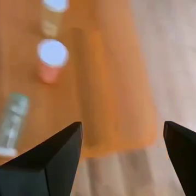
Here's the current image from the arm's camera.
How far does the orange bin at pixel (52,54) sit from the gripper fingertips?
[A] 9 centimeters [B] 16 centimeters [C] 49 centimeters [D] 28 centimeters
A

